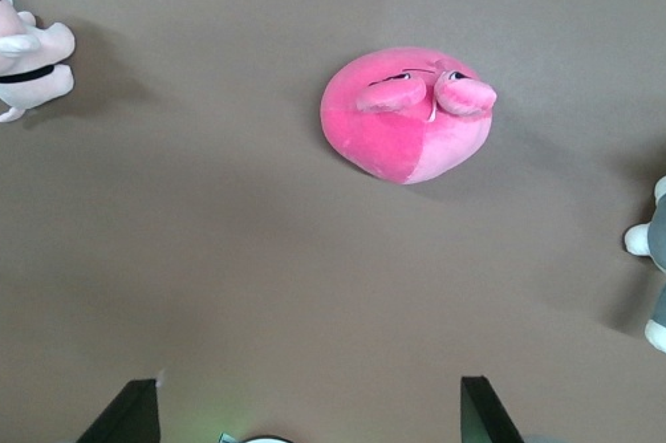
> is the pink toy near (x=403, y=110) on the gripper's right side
yes
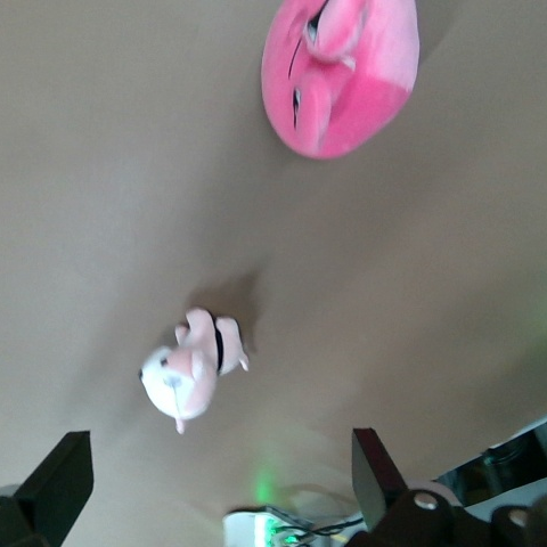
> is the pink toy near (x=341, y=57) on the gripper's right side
yes
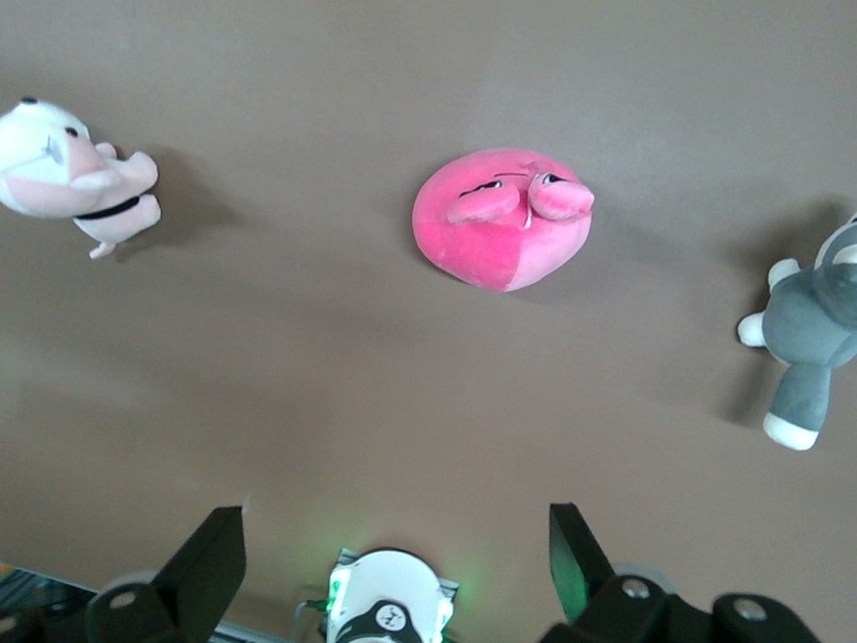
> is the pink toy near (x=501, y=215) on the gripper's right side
yes
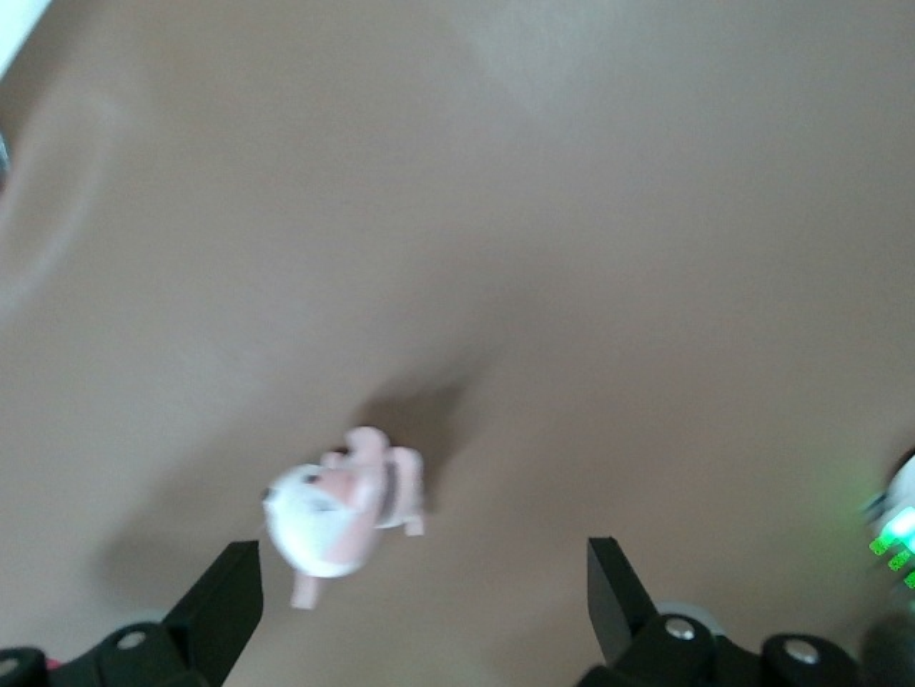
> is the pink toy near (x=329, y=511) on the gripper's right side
no
